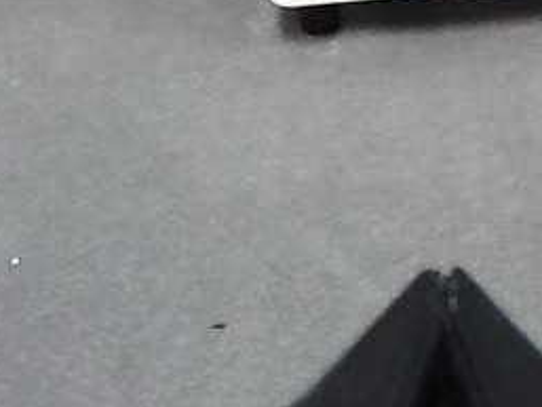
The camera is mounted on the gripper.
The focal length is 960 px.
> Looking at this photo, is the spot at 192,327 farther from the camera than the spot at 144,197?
no
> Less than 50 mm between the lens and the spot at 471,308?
no
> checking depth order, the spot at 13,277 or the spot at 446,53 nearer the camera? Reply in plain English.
Between the spot at 13,277 and the spot at 446,53, the one more in the foreground is the spot at 13,277.
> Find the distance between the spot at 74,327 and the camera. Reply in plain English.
The estimated depth of the spot at 74,327 from the camera is 310 mm.
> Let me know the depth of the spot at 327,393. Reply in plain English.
The camera is separated from the spot at 327,393 by 98 mm.
